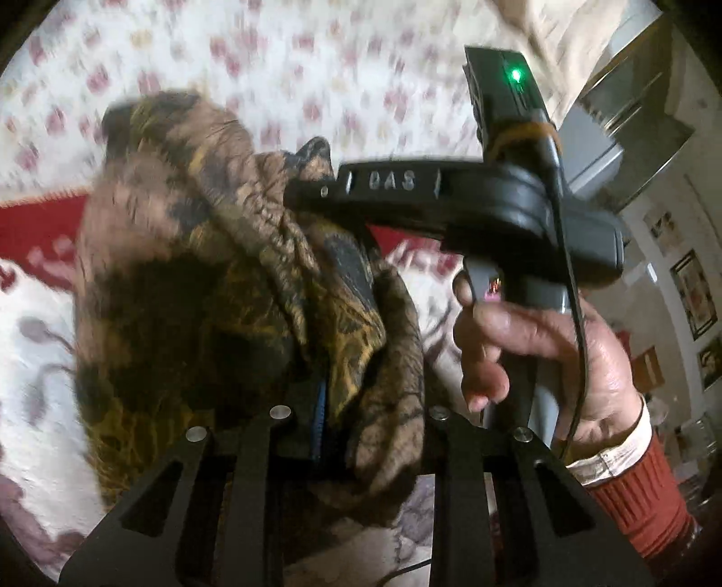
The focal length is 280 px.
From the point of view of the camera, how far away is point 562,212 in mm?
71

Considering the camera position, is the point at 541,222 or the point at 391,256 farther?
the point at 391,256

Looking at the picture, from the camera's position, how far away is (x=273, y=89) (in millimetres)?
244

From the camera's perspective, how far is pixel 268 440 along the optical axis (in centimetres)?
6.7

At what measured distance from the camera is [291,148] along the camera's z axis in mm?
295

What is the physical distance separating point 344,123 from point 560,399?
0.375 m

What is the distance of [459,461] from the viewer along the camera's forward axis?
0.059 metres

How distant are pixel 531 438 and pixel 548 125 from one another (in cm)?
10.5

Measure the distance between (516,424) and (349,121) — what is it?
380mm

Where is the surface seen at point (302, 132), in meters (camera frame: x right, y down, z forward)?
(-0.067, -0.199, 0.292)

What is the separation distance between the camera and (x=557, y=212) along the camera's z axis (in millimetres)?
70

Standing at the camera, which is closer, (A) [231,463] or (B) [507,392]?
(A) [231,463]

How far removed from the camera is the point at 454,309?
1.111 feet

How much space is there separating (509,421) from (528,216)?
95mm

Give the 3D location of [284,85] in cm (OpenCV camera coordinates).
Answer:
(-8.6, -24.6, 24.9)

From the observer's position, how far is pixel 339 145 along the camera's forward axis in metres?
0.332

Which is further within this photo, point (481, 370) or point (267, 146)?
point (267, 146)

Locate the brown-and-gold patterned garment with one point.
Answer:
[235, 289]
